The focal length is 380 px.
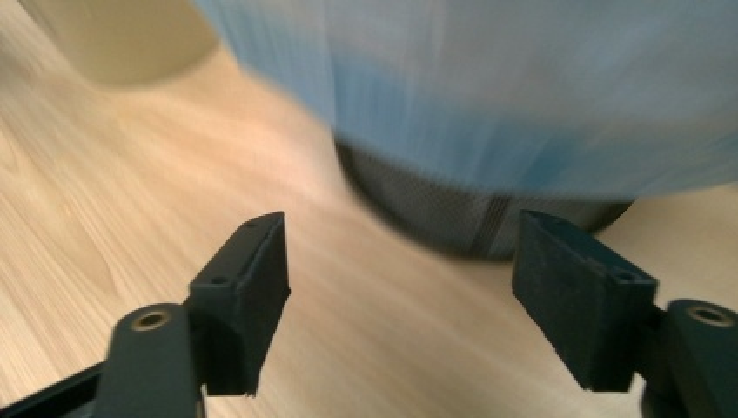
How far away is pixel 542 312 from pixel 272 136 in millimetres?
224

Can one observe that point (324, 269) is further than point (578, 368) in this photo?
Yes

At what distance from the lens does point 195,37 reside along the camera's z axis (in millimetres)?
307

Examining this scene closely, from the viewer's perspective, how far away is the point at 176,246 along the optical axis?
22.0cm

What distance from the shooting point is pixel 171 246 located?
221 mm

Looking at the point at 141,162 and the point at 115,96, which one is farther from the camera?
the point at 115,96

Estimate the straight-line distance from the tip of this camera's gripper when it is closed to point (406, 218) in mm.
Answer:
91

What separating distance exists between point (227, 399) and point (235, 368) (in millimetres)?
123

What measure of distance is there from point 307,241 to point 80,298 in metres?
0.126

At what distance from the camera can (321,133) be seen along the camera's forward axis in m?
0.266

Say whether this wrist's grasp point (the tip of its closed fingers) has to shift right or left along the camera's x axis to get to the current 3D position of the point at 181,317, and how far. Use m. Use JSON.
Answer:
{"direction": "left", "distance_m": 0.040}

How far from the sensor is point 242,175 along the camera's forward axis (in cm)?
24.9

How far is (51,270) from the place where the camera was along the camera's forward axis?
0.710 feet

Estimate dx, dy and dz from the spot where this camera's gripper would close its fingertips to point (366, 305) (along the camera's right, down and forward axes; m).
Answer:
(-0.010, 0.043, 0.080)

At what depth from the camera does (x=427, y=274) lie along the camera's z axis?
200 millimetres

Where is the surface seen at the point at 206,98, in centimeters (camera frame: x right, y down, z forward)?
(-12.8, -8.7, 29.8)

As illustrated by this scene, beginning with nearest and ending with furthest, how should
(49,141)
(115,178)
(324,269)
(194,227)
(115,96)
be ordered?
(324,269) → (194,227) → (115,178) → (49,141) → (115,96)

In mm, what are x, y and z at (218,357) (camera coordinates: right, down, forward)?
(-28, 28, 69)

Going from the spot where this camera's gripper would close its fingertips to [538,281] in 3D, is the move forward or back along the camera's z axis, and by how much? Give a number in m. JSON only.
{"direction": "back", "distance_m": 0.024}

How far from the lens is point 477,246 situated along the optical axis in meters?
0.186

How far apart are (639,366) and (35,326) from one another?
0.261 meters

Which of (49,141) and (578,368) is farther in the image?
(49,141)

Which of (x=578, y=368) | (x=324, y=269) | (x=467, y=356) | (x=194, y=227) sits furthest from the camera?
(x=194, y=227)

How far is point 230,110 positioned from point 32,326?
0.179 meters

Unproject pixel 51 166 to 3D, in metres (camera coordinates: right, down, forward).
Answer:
(-0.224, -0.030, 0.266)

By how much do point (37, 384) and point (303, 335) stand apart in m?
0.129

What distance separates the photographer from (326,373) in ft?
0.576
